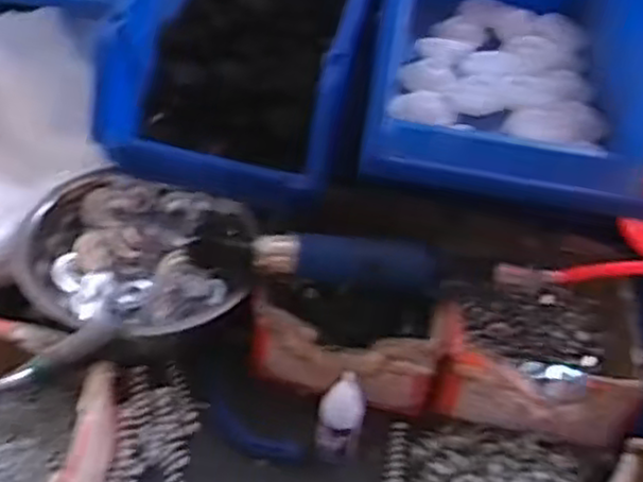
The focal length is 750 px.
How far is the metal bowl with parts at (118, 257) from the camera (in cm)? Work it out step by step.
Edges: (17, 238), (254, 237)
Real size: about 19.4 cm
Size in pixels = sqrt((254 - 17)^2 + (238 - 237)^2) = 237 px
Distance = focal length * real size / size in pixels = 750 * 19.4 / 237 = 61.4 cm
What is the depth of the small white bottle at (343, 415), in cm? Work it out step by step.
Edges: (348, 372), (330, 459)
Real size: about 6.2 cm
Size in pixels = sqrt((348 - 330)^2 + (459 - 372)^2) = 89 px
Distance = focal length * real size / size in pixels = 750 * 6.2 / 89 = 52.2 cm
